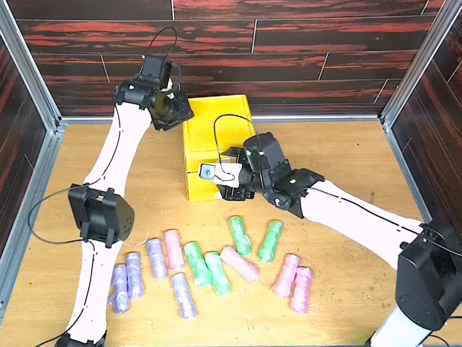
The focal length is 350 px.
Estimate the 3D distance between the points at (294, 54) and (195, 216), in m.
0.564
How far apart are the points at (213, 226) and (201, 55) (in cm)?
50.5
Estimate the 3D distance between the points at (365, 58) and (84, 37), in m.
0.837
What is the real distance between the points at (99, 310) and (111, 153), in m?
0.302
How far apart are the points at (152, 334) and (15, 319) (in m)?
0.331
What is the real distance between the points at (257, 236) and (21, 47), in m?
0.860
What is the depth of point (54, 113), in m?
1.228
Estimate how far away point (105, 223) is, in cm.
63.8
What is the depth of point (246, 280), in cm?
86.9
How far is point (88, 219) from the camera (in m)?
0.645
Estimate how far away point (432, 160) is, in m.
1.028
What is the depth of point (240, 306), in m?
0.850
